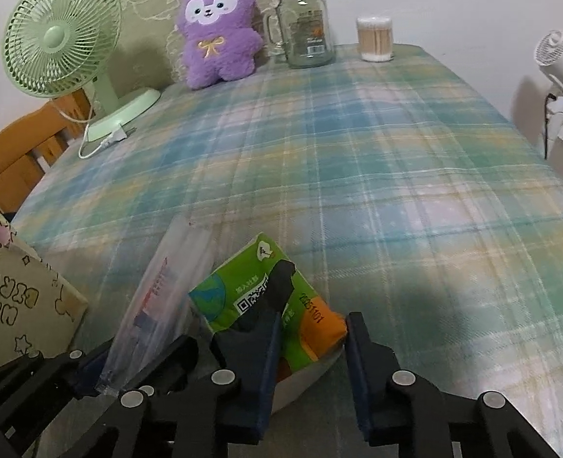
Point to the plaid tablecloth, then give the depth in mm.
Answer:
[413,163], 209 mm

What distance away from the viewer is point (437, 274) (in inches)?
5.63

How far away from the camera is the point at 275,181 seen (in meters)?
0.23

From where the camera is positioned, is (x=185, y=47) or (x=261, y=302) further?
(x=185, y=47)

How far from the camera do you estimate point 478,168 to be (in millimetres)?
191

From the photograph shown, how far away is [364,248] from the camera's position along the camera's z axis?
0.17 m

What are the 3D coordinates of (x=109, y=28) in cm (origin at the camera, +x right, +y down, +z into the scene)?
(-27.7, -31.3, 33.4)

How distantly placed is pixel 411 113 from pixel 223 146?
0.19 metres

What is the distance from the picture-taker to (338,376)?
121 mm

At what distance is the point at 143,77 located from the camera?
0.55m

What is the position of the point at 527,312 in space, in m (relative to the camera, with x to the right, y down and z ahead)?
(0.126, 0.042, 0.112)

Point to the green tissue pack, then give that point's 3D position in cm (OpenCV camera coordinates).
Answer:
[243,273], at (-1.8, 2.1, 14.2)

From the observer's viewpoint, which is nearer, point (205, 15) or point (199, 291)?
point (199, 291)

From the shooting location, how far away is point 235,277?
141 mm

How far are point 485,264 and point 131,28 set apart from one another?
2.270 feet

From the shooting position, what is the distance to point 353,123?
0.876 feet

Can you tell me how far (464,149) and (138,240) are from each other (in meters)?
0.28

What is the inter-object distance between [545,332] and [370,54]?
0.45 meters

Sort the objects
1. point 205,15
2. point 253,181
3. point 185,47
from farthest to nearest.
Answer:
point 185,47 → point 205,15 → point 253,181
